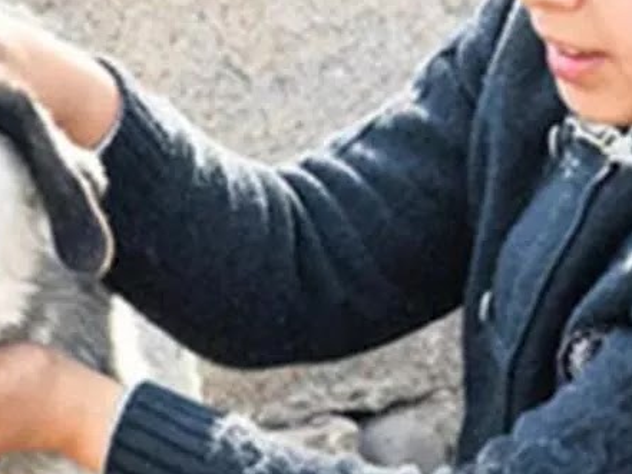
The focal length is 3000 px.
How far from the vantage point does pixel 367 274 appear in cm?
311

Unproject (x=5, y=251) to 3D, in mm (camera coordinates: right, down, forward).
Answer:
(-283, 13, 2734)

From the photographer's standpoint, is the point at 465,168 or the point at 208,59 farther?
the point at 208,59

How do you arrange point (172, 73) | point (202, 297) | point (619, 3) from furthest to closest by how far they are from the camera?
point (172, 73) > point (202, 297) > point (619, 3)

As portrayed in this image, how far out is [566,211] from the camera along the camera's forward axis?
2751 mm

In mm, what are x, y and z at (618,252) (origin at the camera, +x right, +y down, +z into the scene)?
(270, 14, 2684)

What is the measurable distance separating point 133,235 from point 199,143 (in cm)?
13

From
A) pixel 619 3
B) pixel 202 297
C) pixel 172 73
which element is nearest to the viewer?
pixel 619 3

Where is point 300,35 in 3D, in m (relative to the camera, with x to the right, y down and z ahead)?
(-0.02, -0.31, 4.67)

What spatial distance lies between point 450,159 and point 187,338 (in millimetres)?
330

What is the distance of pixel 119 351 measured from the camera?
9.99ft

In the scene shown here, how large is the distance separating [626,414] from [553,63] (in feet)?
1.11

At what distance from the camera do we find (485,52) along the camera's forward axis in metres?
3.09

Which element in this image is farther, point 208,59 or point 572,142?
point 208,59

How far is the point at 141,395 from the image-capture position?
2.65 m

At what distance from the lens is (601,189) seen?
2706mm

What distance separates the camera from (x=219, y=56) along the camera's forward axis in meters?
4.65

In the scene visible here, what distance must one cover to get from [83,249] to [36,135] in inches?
4.6

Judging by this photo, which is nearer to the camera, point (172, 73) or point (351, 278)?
point (351, 278)

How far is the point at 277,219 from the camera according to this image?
10.0 feet

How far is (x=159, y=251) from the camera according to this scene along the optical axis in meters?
3.00

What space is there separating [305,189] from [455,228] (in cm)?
16

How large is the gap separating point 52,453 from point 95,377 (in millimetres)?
197
